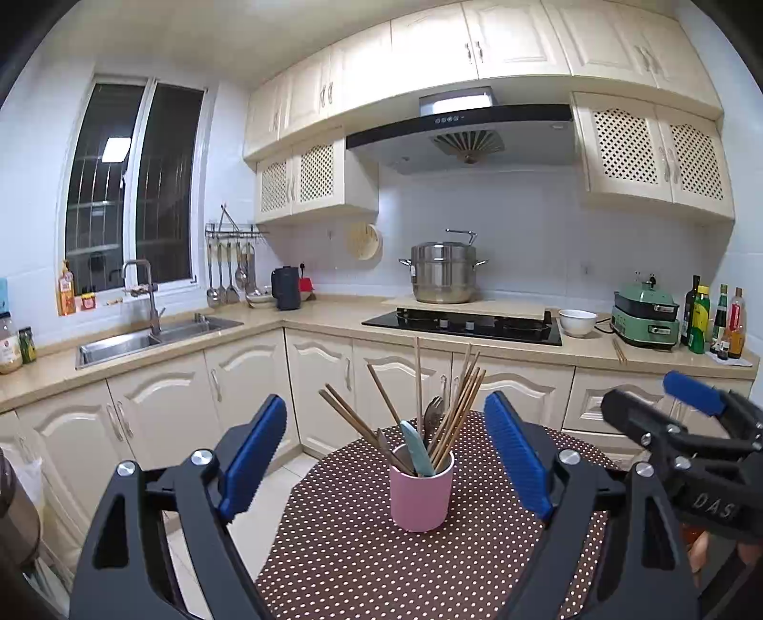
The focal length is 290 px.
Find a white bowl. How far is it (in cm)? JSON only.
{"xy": [577, 322], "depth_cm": 83.4}
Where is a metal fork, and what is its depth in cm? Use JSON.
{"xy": [434, 410], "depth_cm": 37.2}
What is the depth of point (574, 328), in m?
0.848
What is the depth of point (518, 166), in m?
1.133
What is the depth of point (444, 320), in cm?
100.9
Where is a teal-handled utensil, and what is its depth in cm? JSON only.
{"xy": [415, 449], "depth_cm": 29.8}
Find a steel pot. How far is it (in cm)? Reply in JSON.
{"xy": [443, 277], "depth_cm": 109.5}
